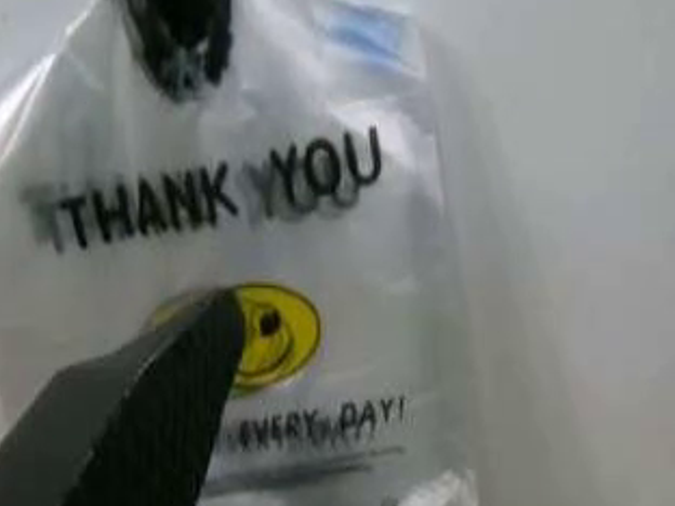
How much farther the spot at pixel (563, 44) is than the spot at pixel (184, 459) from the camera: 39.8 centimeters.
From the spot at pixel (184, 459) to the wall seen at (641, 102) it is 48.2 centimeters.
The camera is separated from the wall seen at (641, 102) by 50.4 centimeters.
